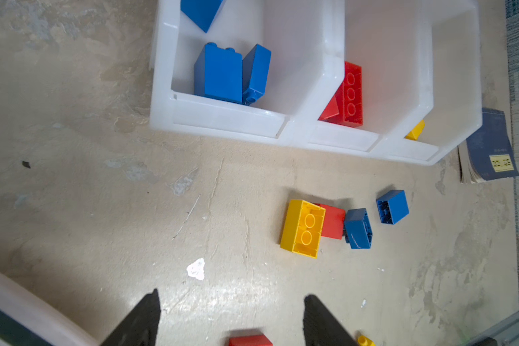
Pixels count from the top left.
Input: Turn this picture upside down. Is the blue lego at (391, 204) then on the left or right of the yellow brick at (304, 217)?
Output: left
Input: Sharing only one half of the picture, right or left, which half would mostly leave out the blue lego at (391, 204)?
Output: left
